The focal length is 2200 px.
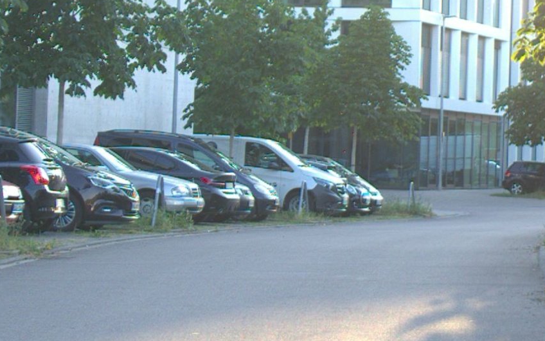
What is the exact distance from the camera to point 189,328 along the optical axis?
16.2m

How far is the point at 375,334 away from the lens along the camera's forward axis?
15770 mm

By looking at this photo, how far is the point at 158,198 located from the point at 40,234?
7.43 meters

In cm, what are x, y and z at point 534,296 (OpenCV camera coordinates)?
(235, 112, 1984)

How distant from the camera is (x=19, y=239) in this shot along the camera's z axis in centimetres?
2666

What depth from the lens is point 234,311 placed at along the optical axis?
17765 mm

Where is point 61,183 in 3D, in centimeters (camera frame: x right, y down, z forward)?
(-303, 19, 3148)

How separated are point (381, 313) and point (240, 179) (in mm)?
24762

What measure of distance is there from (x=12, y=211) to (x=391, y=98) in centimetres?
3600

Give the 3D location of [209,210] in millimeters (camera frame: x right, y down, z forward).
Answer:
(-1095, 686, 37937)

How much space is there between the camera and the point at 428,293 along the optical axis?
65.4 feet

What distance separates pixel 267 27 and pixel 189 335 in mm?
33874

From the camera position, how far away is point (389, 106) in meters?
61.4

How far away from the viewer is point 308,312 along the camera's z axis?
17.7 meters

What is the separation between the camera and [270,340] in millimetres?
15407

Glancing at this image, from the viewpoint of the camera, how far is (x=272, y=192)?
46.8 metres
